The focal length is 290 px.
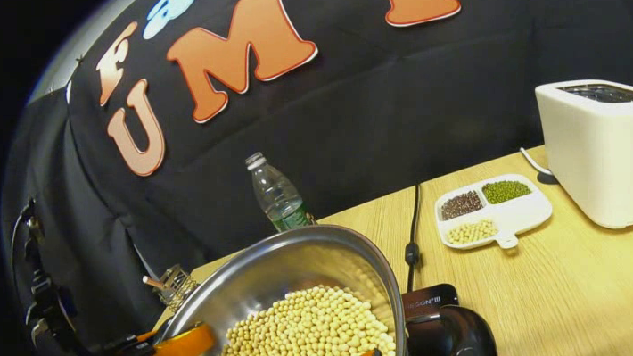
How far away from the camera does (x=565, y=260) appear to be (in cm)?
18.6

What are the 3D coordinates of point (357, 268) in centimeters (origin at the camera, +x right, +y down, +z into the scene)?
(2.7, 7.1, 18.9)

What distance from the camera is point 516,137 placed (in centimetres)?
52.8

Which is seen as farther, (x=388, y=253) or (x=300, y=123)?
(x=300, y=123)

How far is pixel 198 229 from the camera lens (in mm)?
936

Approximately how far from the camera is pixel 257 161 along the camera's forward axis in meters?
0.45

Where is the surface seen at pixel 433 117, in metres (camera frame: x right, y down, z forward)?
(0.241, -0.157, 0.574)

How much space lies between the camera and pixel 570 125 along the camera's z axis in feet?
0.66

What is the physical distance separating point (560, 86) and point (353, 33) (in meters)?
0.42

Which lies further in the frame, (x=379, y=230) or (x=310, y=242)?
(x=379, y=230)

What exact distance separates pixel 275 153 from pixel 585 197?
0.65m

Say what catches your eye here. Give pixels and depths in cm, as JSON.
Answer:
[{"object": "white toaster", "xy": [608, 151], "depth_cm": 14.6}, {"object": "black cooktop", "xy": [430, 302], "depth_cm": 19.7}]

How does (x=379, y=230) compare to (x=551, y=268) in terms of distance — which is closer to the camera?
(x=551, y=268)

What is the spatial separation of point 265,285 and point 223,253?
2.575 feet

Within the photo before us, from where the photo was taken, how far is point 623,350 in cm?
7.0

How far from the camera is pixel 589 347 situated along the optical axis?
0.10 meters

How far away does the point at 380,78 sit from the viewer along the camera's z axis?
56.9cm

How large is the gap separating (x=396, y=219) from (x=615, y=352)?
16.73 inches
